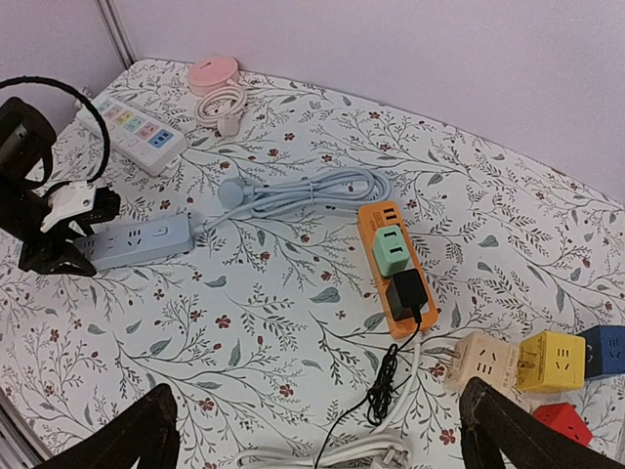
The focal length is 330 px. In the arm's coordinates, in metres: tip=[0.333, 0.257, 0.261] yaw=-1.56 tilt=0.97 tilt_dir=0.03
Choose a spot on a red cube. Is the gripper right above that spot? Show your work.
Red cube: at (561, 417)
Where the gripper would land: (325, 410)
Gap right in the picture ≈ 0.237 m
Gap up in the picture ≈ -0.047 m
Picture right, in the arm's axes = (cos(yaw), sin(yaw)) = (cos(-1.56), sin(-1.56)) = (0.011, -1.000)
Picture up, in the arm's axes = (-sin(yaw), cos(yaw)) = (1.000, 0.011)
Move = gap right × picture right + gap up × picture up = 0.237 × (0.011, -1.000) + (-0.047) × (1.000, 0.011) = (-0.044, -0.238) m
Target = tip + move = (0.333, 0.257) + (-0.044, -0.238) = (0.289, 0.019) m
Distance to move = √((-0.044)² + (-0.238)²) = 0.242 m
Lined up (within 0.02 m)? 0.242 ≥ 0.02, so no
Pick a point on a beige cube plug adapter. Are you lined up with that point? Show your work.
Beige cube plug adapter: at (484, 357)
Where the gripper would land: (325, 410)
Gap right in the picture ≈ 0.153 m
Gap up in the picture ≈ 0.033 m
Picture right, in the arm's axes = (cos(yaw), sin(yaw)) = (cos(-1.56), sin(-1.56)) = (0.011, -1.000)
Picture up, in the arm's axes = (-sin(yaw), cos(yaw)) = (1.000, 0.011)
Move = gap right × picture right + gap up × picture up = 0.153 × (0.011, -1.000) + 0.033 × (1.000, 0.011) = (0.035, -0.153) m
Target = tip + move = (0.333, 0.257) + (0.035, -0.153) = (0.368, 0.104) m
Distance to move = √(0.035² + (-0.153)²) = 0.157 m
Lined up (within 0.02 m)? 0.157 ≥ 0.02, so no
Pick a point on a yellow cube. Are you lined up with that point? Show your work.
Yellow cube: at (552, 357)
Where the gripper would land: (325, 410)
Gap right in the picture ≈ 0.235 m
Gap up in the picture ≈ 0.019 m
Picture right, in the arm's axes = (cos(yaw), sin(yaw)) = (cos(-1.56), sin(-1.56)) = (0.011, -1.000)
Picture up, in the arm's axes = (-sin(yaw), cos(yaw)) = (1.000, 0.011)
Move = gap right × picture right + gap up × picture up = 0.235 × (0.011, -1.000) + 0.019 × (1.000, 0.011) = (0.022, -0.235) m
Target = tip + move = (0.333, 0.257) + (0.022, -0.235) = (0.355, 0.022) m
Distance to move = √(0.022² + (-0.235)²) = 0.236 m
Lined up (within 0.02 m)? 0.236 ≥ 0.02, so no
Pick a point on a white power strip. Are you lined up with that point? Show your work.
White power strip: at (129, 244)
Where the gripper would land: (325, 410)
Gap right in the picture ≈ -0.239 m
Gap up in the picture ≈ 0.182 m
Picture right, in the arm's axes = (cos(yaw), sin(yaw)) = (cos(-1.56), sin(-1.56)) = (0.011, -1.000)
Picture up, in the arm's axes = (-sin(yaw), cos(yaw)) = (1.000, 0.011)
Move = gap right × picture right + gap up × picture up = -0.239 × (0.011, -1.000) + 0.182 × (1.000, 0.011) = (0.179, 0.241) m
Target = tip + move = (0.333, 0.257) + (0.179, 0.241) = (0.512, 0.498) m
Distance to move = √(0.179² + 0.241²) = 0.300 m
Lined up (within 0.02 m)? 0.300 ≥ 0.02, so no
